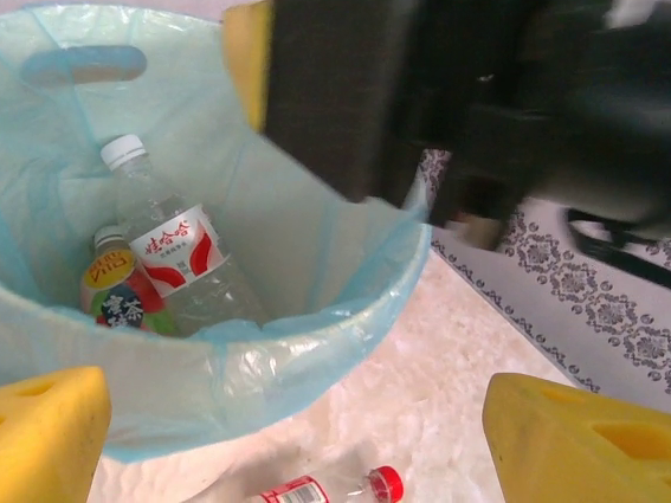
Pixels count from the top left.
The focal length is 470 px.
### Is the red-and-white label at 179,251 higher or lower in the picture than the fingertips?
The red-and-white label at 179,251 is higher in the picture.

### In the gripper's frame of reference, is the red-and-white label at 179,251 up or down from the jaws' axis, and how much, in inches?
It's 3.9 inches down in the gripper's frame.

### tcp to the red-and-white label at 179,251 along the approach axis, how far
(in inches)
9.2 inches from the fingertips.

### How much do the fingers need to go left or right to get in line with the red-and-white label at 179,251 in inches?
From here, 3.5 inches to the left.

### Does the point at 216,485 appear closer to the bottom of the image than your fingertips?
Yes.

